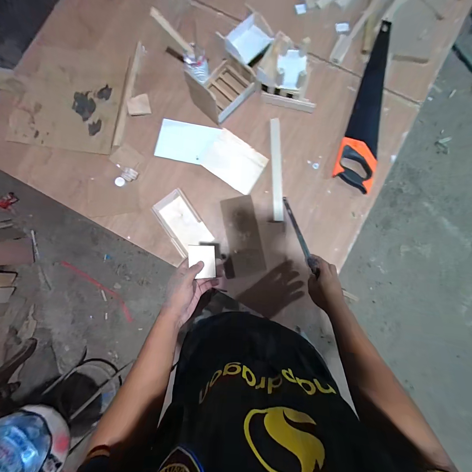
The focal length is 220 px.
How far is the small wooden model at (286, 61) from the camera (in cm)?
64.9
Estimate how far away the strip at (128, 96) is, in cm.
70.1
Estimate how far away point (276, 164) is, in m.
0.66
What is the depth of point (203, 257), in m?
0.46
